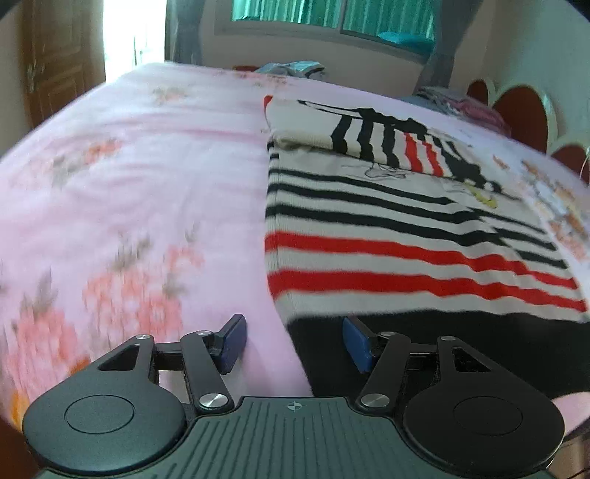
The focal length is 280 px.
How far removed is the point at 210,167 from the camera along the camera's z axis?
0.264 meters

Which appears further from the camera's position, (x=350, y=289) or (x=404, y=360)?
(x=350, y=289)

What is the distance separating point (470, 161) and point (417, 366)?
18.88 inches

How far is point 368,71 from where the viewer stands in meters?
1.688

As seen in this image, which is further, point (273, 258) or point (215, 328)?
point (273, 258)

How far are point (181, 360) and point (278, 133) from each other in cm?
30.1

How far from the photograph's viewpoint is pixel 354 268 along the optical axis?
19.3 cm

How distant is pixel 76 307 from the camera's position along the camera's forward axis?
0.138m

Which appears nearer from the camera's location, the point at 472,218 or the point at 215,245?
the point at 215,245

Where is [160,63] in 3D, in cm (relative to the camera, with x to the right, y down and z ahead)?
(-37.5, -53.1, 55.1)

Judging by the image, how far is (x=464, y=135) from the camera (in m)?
0.568

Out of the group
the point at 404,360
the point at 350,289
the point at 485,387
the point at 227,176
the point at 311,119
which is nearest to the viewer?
the point at 485,387

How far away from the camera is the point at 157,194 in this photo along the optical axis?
22.4 centimetres

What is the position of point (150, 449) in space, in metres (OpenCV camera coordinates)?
(-0.030, 0.040, 0.040)

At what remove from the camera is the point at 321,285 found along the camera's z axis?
7.05 inches

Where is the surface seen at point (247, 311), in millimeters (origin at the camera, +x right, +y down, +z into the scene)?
(-30, 33, 162)

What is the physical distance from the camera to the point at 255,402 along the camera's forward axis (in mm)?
61

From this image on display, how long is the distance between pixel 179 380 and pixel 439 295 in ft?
0.607

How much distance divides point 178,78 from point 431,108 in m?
1.323

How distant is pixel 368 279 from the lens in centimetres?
18.9

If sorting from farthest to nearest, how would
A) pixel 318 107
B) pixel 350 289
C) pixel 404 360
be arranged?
pixel 318 107 > pixel 350 289 > pixel 404 360

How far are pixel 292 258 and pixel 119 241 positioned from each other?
135 mm

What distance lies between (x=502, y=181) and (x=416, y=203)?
0.283 metres
